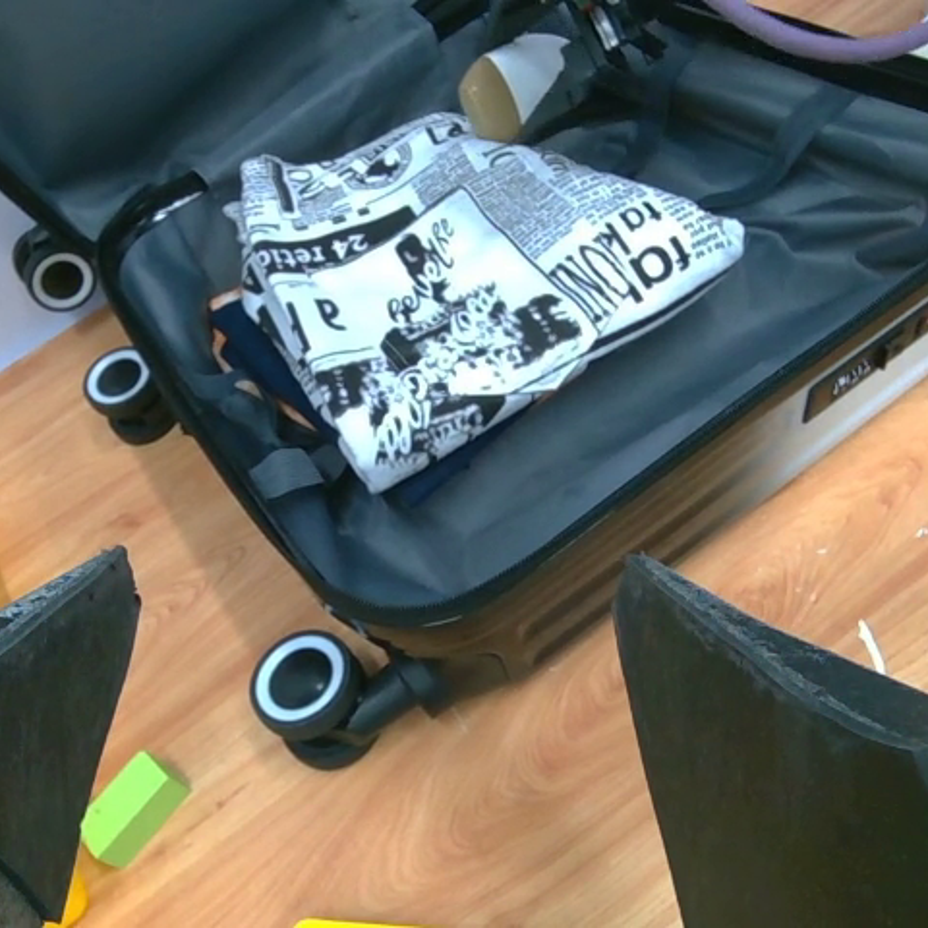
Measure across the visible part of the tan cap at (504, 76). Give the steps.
Physical span ~ 4.7 cm
Opposite edges: (478, 59), (541, 100)
Span in the image = sqrt((541 - 478)**2 + (100 - 59)**2) = 75 px
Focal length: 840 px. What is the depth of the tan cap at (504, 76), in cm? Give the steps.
Distance from the camera = focal length * physical span / span in the image = 840 * 4.7 / 75 = 52.6 cm
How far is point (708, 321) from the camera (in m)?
0.487
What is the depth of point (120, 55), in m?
0.534
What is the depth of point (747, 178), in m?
0.518
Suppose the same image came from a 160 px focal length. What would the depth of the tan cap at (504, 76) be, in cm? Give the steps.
Distance from the camera = focal length * physical span / span in the image = 160 * 4.7 / 75 = 10.0 cm
